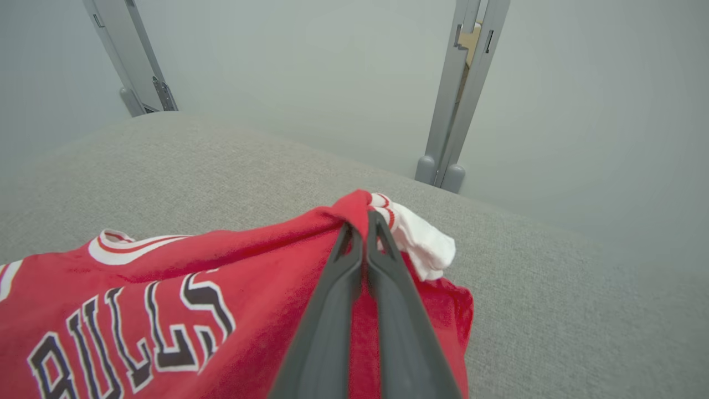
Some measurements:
* **the surface at x=588, y=278 compared to the surface at x=229, y=173, nearer:** surface at x=588, y=278
* **the surface at x=160, y=128 or the surface at x=323, y=18 in front:** surface at x=160, y=128
* **the surface at x=113, y=354 distance from viewpoint (inches):** 5.5
* **farther object (the surface at x=483, y=119 | the surface at x=598, y=57):** surface at x=483, y=119
* **measured distance the surface at x=598, y=57 to the surface at x=229, y=173 (inches):** 21.9
* **distance the surface at x=483, y=119 to the surface at x=160, y=128 (inches):** 22.5
* **distance from the surface at x=588, y=278 to the surface at x=113, y=354 (inches):** 14.9
